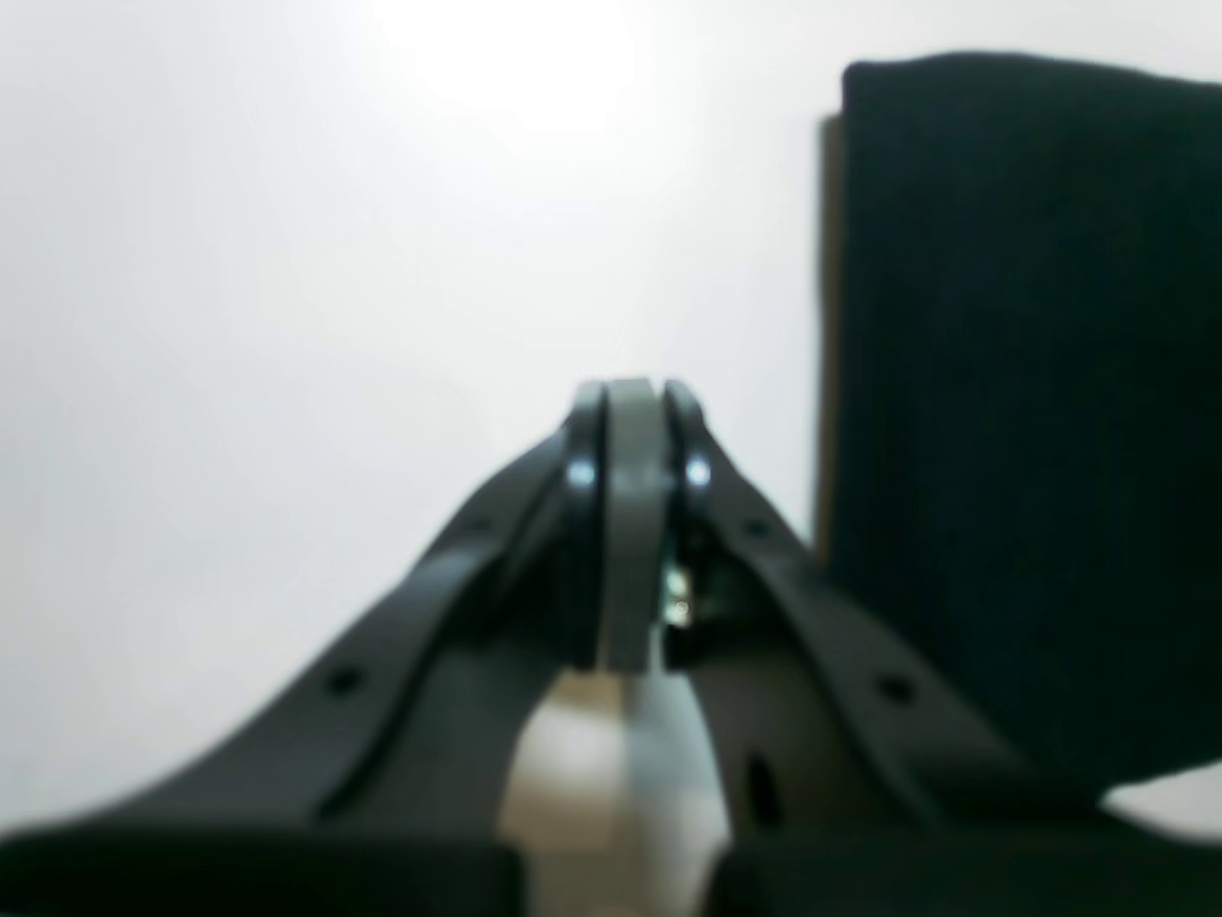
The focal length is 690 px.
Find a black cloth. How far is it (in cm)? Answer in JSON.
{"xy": [1123, 530], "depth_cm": 15.6}
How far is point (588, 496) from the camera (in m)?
0.10
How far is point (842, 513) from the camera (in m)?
0.15
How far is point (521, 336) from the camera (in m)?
0.13
